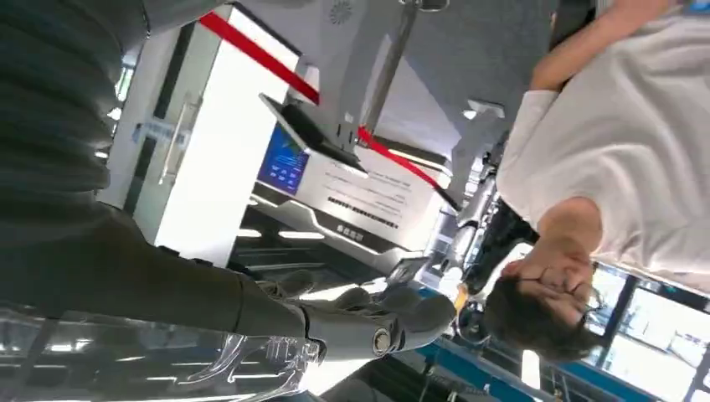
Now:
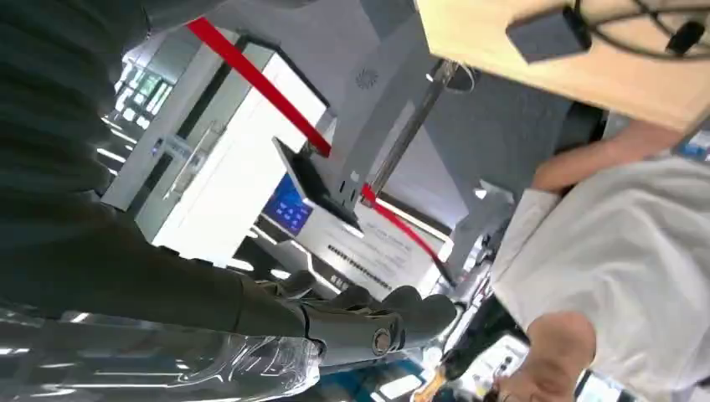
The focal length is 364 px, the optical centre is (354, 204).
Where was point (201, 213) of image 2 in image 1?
[199, 189]
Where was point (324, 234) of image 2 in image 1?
[322, 188]
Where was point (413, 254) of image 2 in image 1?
[412, 188]
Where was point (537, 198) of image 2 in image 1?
[536, 99]
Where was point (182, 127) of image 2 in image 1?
[157, 107]
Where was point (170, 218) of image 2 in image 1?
[169, 203]
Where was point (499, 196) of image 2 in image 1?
[489, 113]
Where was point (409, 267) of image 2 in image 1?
[410, 202]
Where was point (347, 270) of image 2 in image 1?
[352, 218]
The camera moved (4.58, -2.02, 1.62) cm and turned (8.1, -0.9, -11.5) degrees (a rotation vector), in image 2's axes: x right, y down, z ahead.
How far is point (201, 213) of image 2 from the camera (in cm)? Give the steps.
In image 1: (199, 189)
Lens distortion: small
Corrected for the turn = (199, 189) rotated by (-8.1, 0.9, 11.5) degrees = (207, 210)
Parallax in x = 207 - 201 = 6 px, too small to triangulate
Estimated depth: about 334.3 cm
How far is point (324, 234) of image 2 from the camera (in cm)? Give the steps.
In image 1: (322, 188)
Lens distortion: small
Corrected for the turn = (322, 188) rotated by (-8.1, 0.9, 11.5) degrees = (326, 234)
Parallax in x = 326 - 324 = 2 px, too small to triangulate
Estimated depth: about 821.9 cm
